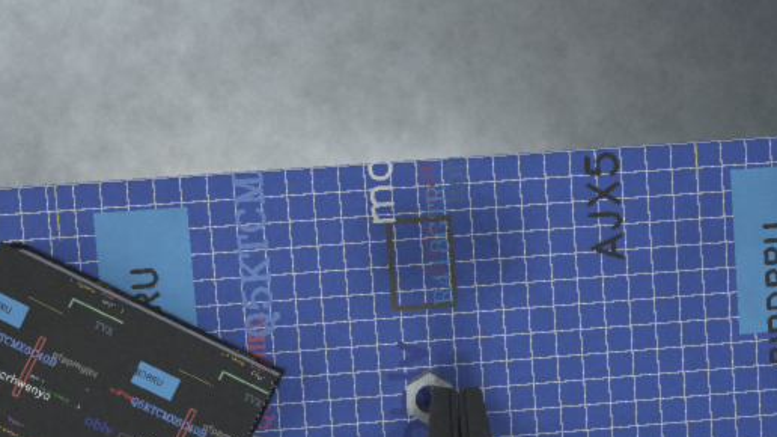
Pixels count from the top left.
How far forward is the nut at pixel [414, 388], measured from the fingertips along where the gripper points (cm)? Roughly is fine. 4
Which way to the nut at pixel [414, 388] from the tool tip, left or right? left
